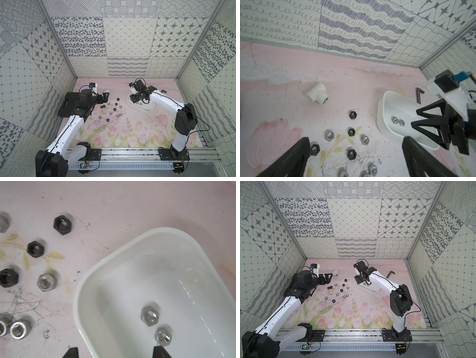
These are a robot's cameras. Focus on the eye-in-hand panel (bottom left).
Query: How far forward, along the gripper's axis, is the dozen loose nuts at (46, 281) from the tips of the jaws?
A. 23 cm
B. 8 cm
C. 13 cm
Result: C.
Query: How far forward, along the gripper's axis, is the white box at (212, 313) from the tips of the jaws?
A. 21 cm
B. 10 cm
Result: B.
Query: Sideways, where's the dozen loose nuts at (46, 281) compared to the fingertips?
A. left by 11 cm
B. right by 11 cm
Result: A.
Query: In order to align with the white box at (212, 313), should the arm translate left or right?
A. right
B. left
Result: A.
